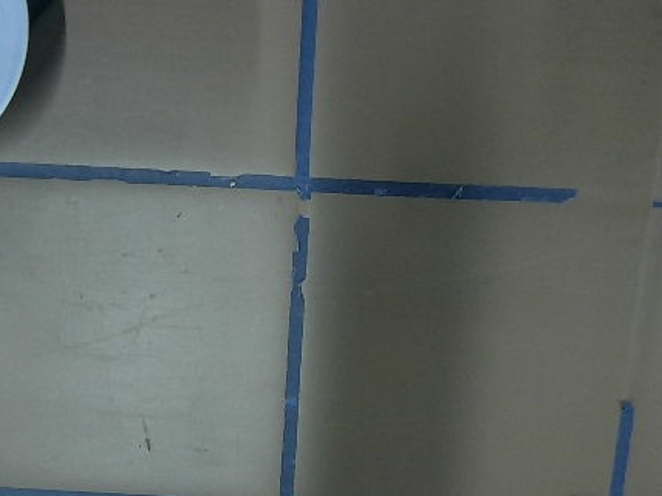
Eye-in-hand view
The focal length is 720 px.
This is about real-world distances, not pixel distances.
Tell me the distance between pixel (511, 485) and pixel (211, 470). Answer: Approx. 21.8 cm
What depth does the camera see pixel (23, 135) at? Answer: Approx. 47.4 cm
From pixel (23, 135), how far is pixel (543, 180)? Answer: Approx. 35.1 cm
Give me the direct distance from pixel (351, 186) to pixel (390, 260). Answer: Approx. 5.8 cm
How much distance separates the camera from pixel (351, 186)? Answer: Approx. 48.8 cm
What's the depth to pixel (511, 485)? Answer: Approx. 52.8 cm
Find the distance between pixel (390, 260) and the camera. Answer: Approx. 49.7 cm
